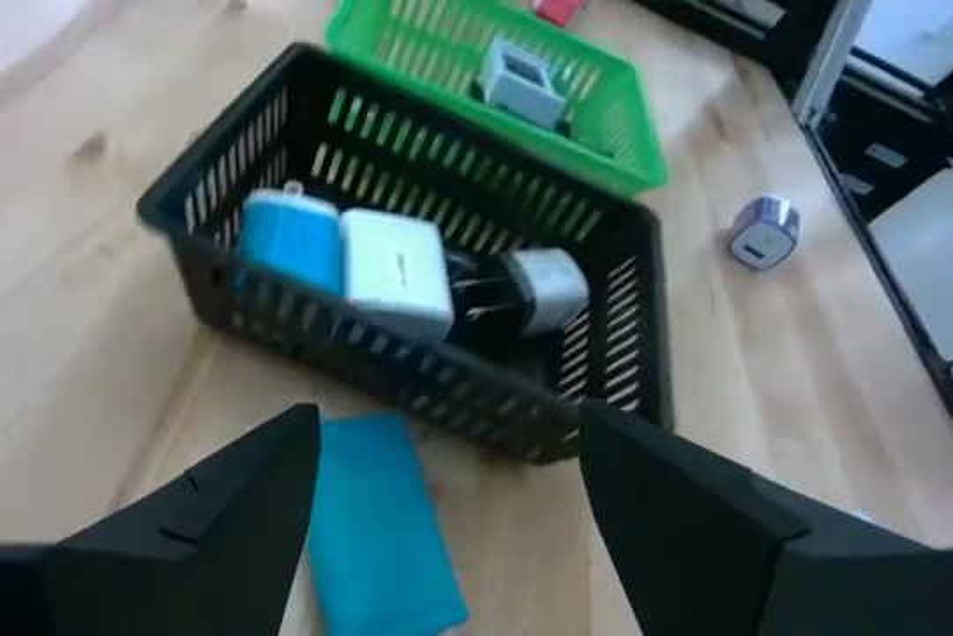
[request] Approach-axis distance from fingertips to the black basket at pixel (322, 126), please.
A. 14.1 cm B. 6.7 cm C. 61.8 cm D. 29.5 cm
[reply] A.
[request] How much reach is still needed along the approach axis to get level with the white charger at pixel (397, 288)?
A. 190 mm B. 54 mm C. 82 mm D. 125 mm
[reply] C.
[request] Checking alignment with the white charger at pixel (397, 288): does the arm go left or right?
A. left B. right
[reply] A.
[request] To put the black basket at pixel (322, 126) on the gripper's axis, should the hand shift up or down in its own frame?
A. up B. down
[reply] A.
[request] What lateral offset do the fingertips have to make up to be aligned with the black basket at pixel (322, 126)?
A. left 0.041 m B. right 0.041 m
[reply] A.
